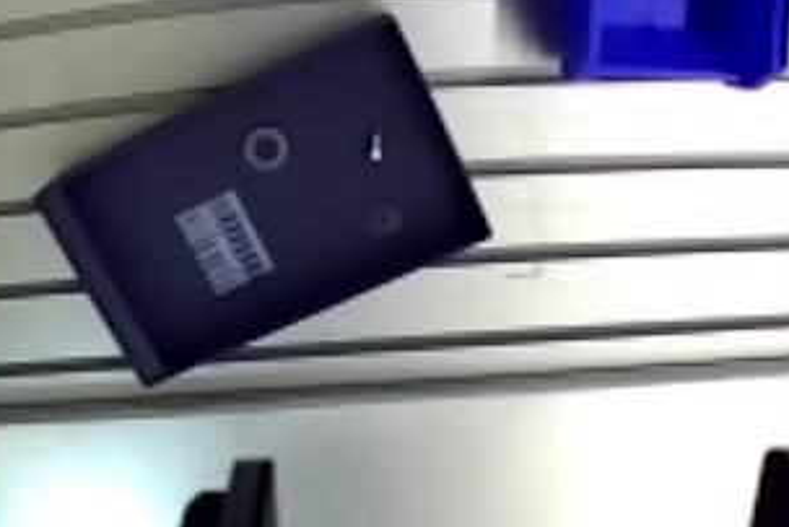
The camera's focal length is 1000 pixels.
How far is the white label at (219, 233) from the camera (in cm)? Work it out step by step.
Real size: about 4.9 cm
Edge pixels: (204, 204), (246, 282)
Apparent size = sqrt((246 - 204)^2 + (282 - 204)^2) = 89 px
Distance from the camera = focal length * real size / apparent size = 1000 * 4.9 / 89 = 55.1 cm
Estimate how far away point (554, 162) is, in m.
0.53
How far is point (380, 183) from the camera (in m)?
0.52
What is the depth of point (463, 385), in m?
0.58
